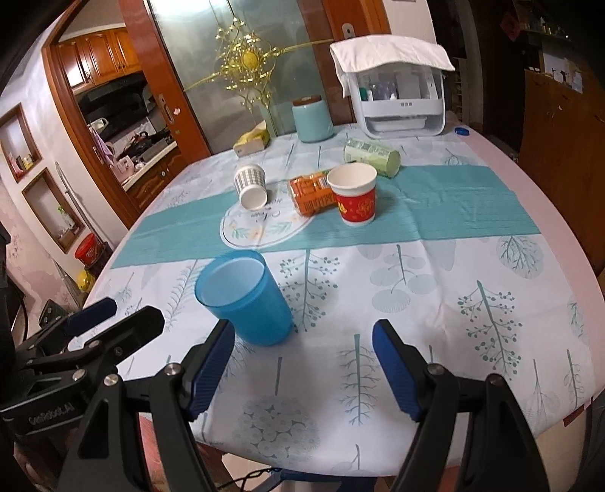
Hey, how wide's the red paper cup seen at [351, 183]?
57 mm

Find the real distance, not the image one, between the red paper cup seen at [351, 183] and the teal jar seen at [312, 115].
395 mm

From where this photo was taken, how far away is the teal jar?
556 mm

